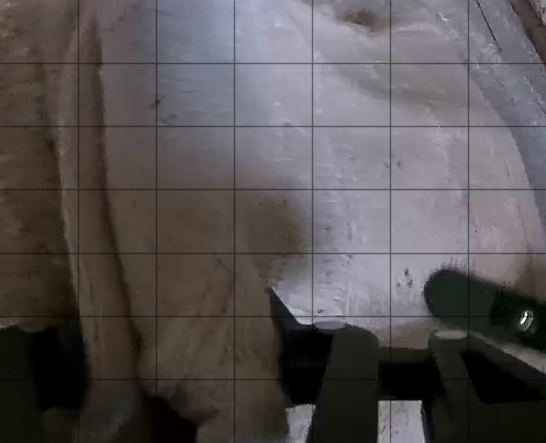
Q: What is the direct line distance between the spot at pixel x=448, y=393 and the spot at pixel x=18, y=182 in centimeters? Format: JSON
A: {"answer_cm": 13.6}
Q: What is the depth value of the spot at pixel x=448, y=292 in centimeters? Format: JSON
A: {"answer_cm": 17.7}
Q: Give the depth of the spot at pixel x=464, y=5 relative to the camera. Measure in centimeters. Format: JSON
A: {"answer_cm": 55.0}
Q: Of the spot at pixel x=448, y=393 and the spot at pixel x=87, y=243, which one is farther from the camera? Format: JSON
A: {"answer": "spot at pixel x=87, y=243"}
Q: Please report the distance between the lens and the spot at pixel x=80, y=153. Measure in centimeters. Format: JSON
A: {"answer_cm": 13.0}
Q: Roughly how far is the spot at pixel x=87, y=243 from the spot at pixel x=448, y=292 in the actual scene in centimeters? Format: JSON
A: {"answer_cm": 11.6}
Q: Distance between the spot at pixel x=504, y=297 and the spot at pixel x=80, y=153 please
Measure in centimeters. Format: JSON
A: {"answer_cm": 13.9}
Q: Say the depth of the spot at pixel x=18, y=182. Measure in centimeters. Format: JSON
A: {"answer_cm": 15.8}
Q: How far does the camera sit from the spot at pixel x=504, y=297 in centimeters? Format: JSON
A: {"answer_cm": 17.5}
